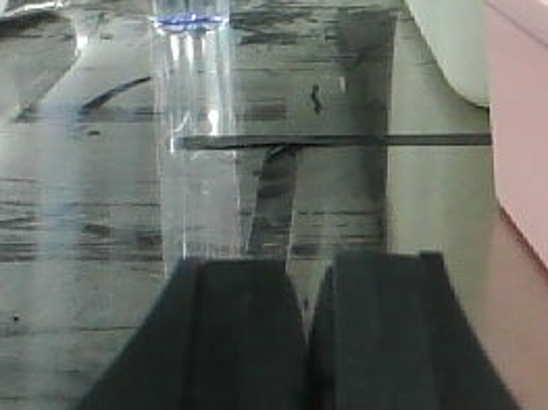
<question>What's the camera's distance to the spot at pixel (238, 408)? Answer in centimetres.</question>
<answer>Close to 8.7 cm.</answer>
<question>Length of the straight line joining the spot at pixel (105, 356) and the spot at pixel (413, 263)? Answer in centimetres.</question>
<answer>Somewhere around 23.1 cm.</answer>
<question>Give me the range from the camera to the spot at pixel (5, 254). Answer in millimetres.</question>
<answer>Approximately 390 mm.</answer>
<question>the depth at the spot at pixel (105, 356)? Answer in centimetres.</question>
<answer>32.3 cm, roughly.</answer>
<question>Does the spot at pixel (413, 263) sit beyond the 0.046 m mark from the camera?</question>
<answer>yes</answer>
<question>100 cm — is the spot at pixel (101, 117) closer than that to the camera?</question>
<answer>yes</answer>
